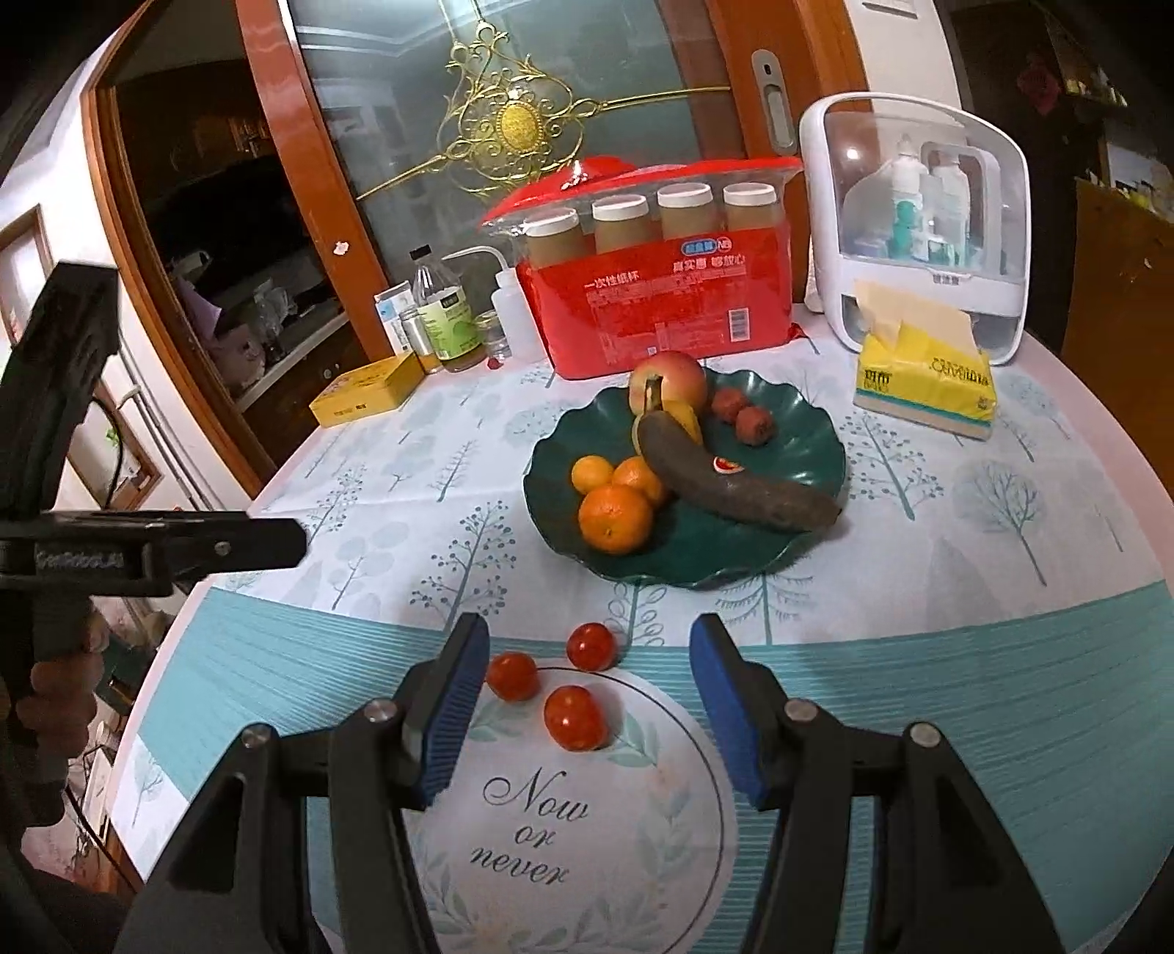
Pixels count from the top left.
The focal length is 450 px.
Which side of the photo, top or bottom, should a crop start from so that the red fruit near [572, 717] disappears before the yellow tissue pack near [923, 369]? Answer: Bottom
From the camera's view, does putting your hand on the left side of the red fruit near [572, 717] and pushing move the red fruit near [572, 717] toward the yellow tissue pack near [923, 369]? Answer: Yes
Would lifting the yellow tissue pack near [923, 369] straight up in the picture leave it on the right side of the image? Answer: Yes
